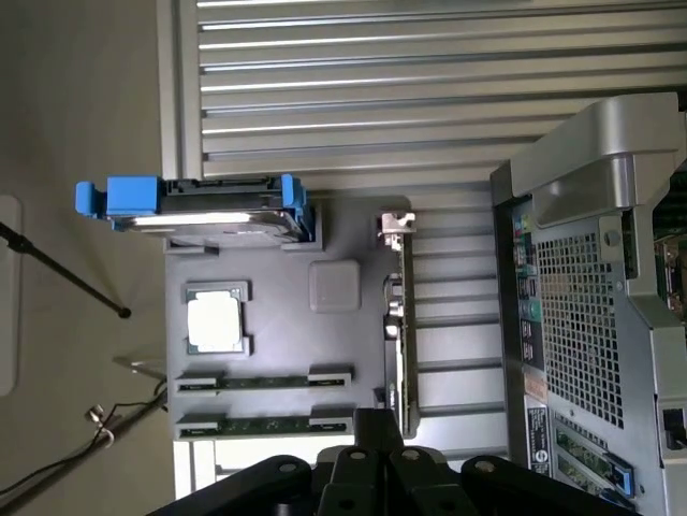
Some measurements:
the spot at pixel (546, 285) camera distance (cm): 31
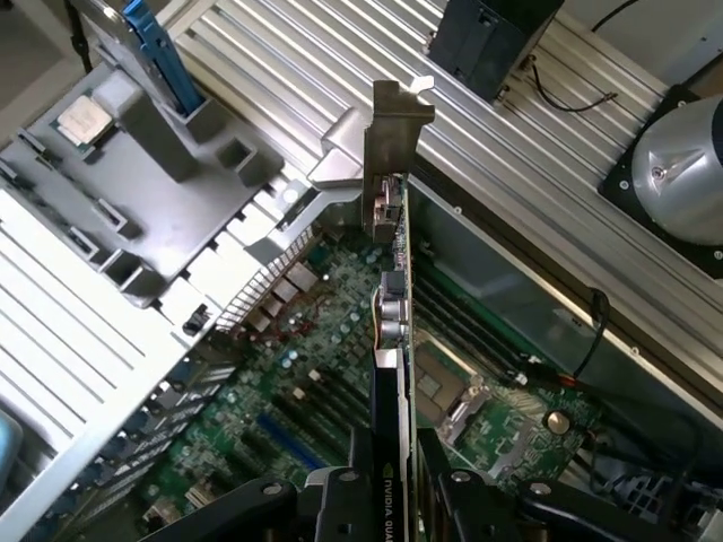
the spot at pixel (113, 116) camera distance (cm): 31
